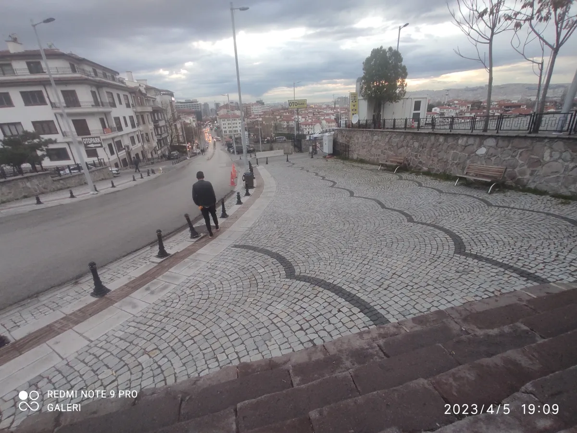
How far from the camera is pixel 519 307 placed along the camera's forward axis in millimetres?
3533

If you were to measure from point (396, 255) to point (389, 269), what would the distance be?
0.73 metres

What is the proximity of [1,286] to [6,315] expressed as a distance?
1653mm

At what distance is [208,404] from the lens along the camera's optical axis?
255 centimetres

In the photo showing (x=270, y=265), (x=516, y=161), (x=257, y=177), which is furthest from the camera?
(x=257, y=177)

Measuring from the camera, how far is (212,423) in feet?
6.89

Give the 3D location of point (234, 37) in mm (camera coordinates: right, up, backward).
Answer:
(-3241, 10797, -15234)

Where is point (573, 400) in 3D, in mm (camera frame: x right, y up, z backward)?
(1894, -1218, -1673)

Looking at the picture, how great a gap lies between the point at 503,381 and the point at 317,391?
1547 mm

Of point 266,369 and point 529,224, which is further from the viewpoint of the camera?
point 529,224

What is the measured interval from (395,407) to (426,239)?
18.6ft

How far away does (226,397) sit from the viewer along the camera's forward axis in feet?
8.50

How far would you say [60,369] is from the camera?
378 centimetres

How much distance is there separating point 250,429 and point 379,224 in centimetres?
700

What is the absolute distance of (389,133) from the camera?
57.9 feet

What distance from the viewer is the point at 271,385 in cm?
268

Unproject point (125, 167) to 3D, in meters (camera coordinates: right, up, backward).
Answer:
(-23.30, 6.97, -35.97)

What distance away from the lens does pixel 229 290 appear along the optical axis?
5.38 meters

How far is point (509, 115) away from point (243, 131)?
46.0 ft

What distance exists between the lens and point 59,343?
14.1ft

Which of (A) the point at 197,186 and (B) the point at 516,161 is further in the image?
(B) the point at 516,161

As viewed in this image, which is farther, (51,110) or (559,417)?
(51,110)

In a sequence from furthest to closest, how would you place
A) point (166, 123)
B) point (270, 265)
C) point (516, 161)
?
1. point (166, 123)
2. point (516, 161)
3. point (270, 265)
